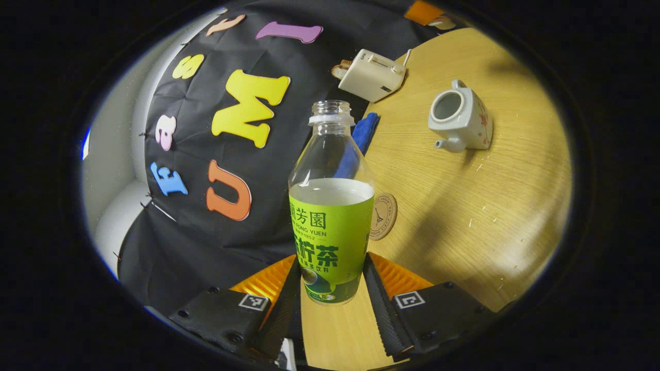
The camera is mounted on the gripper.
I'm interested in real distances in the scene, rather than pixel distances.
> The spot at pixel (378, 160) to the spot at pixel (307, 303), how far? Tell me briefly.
Approximately 0.550 m.
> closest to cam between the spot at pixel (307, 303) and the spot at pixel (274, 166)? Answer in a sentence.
The nearer one is the spot at pixel (307, 303).
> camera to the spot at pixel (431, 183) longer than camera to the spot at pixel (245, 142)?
No
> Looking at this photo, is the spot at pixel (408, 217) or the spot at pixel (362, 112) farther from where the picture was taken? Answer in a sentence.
The spot at pixel (362, 112) is farther.
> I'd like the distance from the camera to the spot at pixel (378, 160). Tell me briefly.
Roughly 0.375 m from the viewpoint.
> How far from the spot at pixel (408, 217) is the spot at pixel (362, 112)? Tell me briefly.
Just about 0.585 m.
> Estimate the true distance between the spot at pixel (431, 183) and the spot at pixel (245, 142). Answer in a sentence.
That's roughly 0.690 m.
